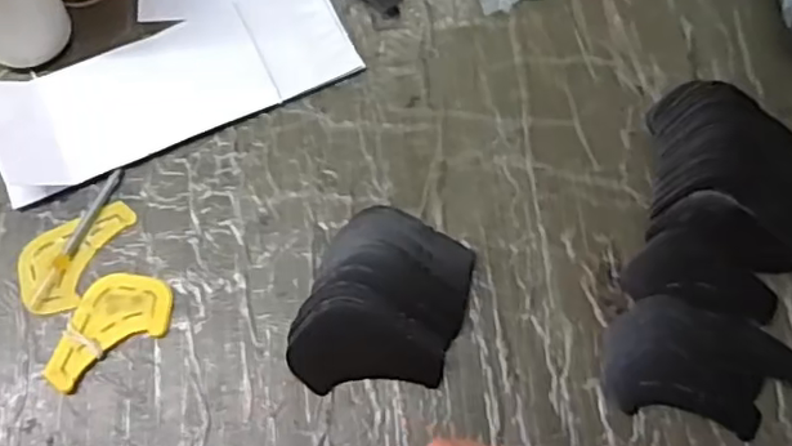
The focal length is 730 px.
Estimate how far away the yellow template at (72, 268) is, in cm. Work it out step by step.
Endpoints: (117, 200), (34, 315)
Physical size ≈ 9.3 cm
Size in the image = √((117 − 34)² + (315 − 200)²) = 142 px
Distance from the camera = focal length × physical size / size in the image = 730 × 9.3 / 142 = 47.8 cm
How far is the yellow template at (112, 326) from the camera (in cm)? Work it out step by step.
Endpoints: (43, 371), (172, 291)
Physical size ≈ 9.5 cm
Size in the image = √((172 − 43)² + (371 − 291)²) = 152 px
Distance from the camera = focal length × physical size / size in the image = 730 × 9.5 / 152 = 45.6 cm
